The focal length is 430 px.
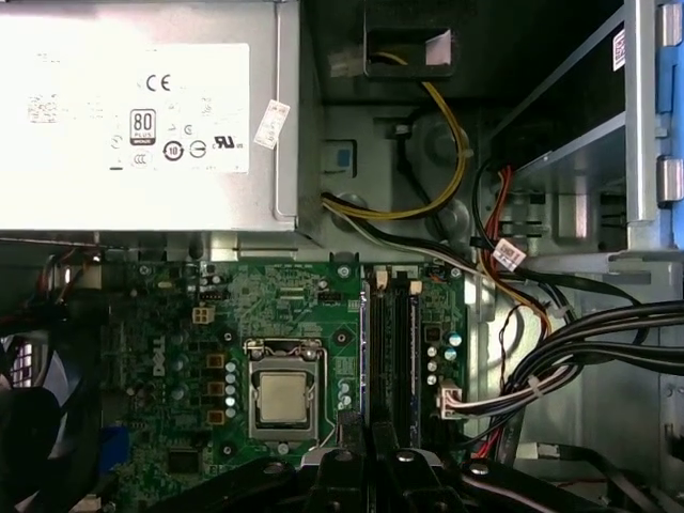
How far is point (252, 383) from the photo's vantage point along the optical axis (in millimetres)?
272

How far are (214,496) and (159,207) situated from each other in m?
0.089

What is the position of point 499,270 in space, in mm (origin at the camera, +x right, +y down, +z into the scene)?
(96, 6, 255)

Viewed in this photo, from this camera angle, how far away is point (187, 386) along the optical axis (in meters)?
0.278

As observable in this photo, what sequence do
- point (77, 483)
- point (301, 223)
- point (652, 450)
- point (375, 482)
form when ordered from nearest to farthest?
point (375, 482), point (301, 223), point (77, 483), point (652, 450)

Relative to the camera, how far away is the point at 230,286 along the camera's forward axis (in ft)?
0.917

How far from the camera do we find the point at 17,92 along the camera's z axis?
140 mm

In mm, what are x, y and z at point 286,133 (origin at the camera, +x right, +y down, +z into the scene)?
(-17, -42, 138)

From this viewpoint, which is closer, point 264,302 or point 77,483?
point 77,483

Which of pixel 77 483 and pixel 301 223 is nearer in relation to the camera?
pixel 301 223

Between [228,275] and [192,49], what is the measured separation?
0.164 metres

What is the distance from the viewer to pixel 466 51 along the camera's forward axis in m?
0.198

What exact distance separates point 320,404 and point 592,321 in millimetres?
165

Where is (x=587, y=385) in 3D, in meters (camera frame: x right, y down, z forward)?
(0.170, 0.086, 0.289)

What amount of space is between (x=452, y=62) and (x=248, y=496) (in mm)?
139

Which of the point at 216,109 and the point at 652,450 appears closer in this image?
the point at 216,109

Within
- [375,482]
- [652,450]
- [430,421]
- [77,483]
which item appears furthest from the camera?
[652,450]

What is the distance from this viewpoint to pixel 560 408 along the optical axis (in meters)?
0.289

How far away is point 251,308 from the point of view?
0.279 metres

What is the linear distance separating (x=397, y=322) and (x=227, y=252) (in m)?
0.122

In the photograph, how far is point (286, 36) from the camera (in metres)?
0.138

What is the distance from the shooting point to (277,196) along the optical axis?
0.137m

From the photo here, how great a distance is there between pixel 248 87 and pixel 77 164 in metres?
0.062
